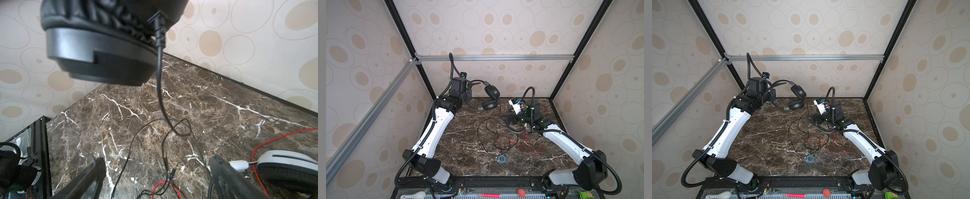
Determine whether the spot at (229, 134) or the spot at (47, 62) is closer to the camera. Tell me briefly.
=> The spot at (229, 134), I think.
What distance is the ear cup at (103, 57) from the camera at? Answer in a sentence.
=> The ear cup at (103, 57) sits about 7.7 centimeters away.
Give me the range from the camera to the white headphones at (289, 160). Answer in a sentence.
=> I'd estimate 20.3 centimeters.
In terms of depth, which comes first from the camera: the spot at (192, 168) or the spot at (131, 127)? Answer in a sentence.
=> The closer one is the spot at (192, 168).
What's the distance to the spot at (33, 69) from the camera position? Answer in a sentence.
=> It's roughly 48.6 centimeters from the lens.
Along the viewing direction, how far away is the spot at (175, 72)? Answer in a sentence.
=> Its depth is about 56.0 centimeters.
I'd like the distance from the camera to the spot at (79, 154). Tell me briefly.
=> Close to 40.9 centimeters.
